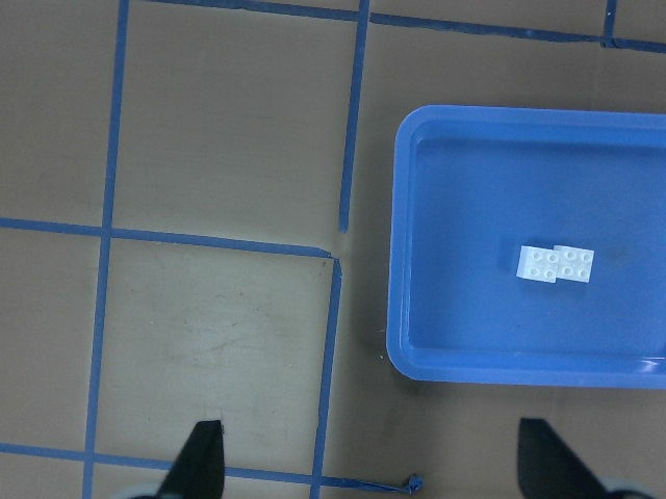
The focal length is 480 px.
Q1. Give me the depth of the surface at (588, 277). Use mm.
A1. 475 millimeters

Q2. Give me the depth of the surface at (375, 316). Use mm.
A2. 500 millimeters

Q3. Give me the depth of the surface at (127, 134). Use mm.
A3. 493 millimeters

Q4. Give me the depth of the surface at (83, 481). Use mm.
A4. 512 millimeters

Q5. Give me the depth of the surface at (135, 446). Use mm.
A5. 510 millimeters

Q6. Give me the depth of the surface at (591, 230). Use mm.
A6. 492 millimeters

